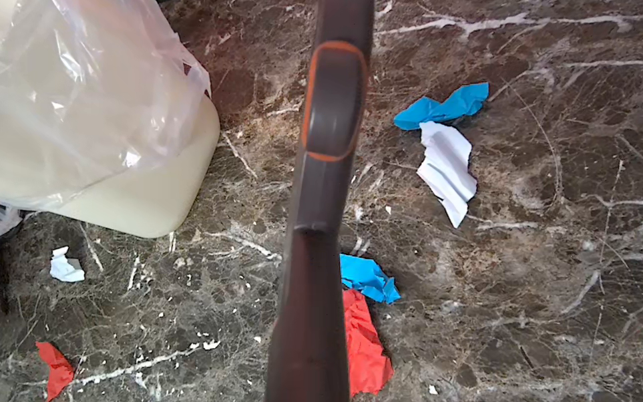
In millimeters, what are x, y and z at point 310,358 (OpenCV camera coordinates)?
(-3, 35, 104)

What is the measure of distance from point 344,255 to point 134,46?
0.256 m

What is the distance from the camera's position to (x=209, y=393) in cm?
46.2

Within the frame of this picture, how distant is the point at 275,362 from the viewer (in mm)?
108

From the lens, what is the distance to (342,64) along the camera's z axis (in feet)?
0.401

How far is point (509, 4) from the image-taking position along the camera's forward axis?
46.2 cm

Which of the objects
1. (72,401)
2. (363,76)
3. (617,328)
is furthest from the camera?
(72,401)

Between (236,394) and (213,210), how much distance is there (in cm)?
19.4

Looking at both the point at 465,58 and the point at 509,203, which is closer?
the point at 509,203

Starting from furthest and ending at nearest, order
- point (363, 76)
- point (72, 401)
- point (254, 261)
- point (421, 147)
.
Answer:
point (72, 401) → point (254, 261) → point (421, 147) → point (363, 76)

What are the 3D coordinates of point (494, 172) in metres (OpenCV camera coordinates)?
(0.156, -0.023, 0.419)

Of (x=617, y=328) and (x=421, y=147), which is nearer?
(x=617, y=328)

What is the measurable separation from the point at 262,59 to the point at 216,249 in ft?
0.756

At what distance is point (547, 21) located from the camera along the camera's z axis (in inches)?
17.38

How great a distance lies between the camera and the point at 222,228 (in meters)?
0.516

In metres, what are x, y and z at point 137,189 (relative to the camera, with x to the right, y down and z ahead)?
(-0.189, -0.009, 0.449)

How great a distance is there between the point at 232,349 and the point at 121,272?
0.192m

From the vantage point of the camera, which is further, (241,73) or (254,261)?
(241,73)

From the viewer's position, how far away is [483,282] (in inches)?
15.57

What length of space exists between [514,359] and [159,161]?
1.179 ft

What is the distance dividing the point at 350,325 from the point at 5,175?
30.9 centimetres

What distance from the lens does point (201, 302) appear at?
1.634ft

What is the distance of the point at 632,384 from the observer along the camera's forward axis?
1.109 ft
